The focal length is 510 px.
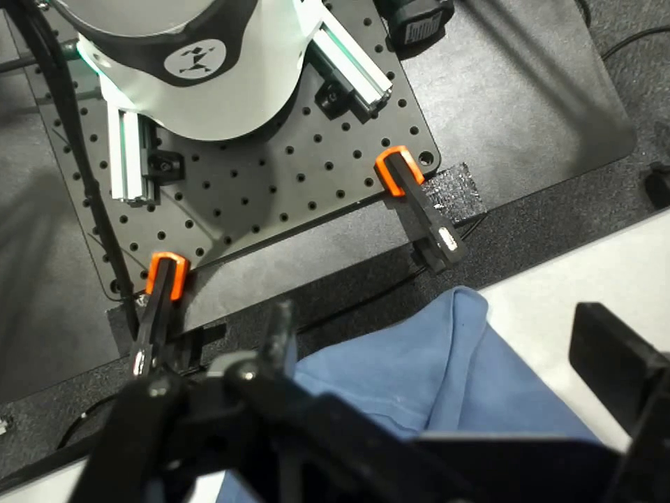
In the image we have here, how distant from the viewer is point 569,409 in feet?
1.353

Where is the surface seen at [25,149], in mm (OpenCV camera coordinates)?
(-277, -91, 456)

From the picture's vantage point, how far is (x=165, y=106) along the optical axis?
357 millimetres

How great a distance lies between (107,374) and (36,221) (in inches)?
35.15

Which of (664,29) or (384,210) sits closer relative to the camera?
(384,210)

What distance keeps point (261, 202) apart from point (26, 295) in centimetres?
22.5

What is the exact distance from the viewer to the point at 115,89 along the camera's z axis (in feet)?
1.327

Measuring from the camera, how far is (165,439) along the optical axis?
9.5 centimetres

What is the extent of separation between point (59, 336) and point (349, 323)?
83.0cm

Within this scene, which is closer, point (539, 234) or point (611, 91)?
point (611, 91)

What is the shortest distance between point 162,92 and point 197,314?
189mm

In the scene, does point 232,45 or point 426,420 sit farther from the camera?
point 426,420

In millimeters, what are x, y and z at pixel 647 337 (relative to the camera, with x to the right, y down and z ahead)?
(258, 71, 424)

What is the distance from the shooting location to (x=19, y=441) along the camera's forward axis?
1.232 metres

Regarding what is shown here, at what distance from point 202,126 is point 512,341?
0.305 m

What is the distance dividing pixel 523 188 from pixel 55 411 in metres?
1.235

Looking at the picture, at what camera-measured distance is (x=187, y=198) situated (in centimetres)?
43.4

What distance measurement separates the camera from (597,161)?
1.420 ft

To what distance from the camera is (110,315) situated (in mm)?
442

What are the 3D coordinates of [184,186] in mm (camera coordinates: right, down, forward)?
(-128, -56, 435)

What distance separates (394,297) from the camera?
1.215 meters

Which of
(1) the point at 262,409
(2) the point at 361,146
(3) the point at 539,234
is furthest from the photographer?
(3) the point at 539,234

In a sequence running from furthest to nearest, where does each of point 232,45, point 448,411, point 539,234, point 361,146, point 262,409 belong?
point 539,234 → point 361,146 → point 448,411 → point 232,45 → point 262,409
